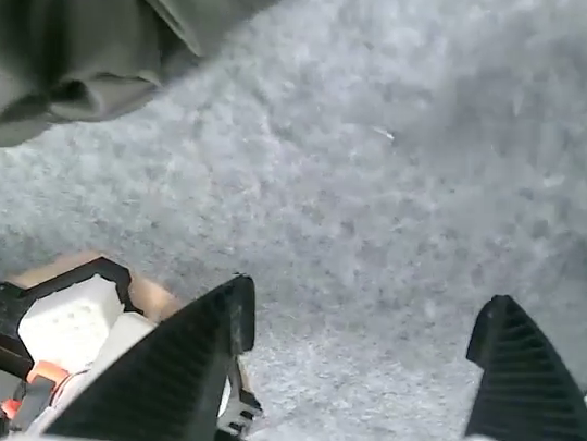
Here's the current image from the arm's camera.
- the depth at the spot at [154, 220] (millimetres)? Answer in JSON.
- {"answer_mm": 202}
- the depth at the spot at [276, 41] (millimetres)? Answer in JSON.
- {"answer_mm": 148}
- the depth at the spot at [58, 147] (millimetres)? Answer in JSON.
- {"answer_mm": 186}
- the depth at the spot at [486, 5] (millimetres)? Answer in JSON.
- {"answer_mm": 134}
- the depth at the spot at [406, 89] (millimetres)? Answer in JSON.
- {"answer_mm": 152}
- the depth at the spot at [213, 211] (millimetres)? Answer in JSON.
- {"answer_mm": 194}
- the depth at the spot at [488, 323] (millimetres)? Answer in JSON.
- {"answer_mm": 112}
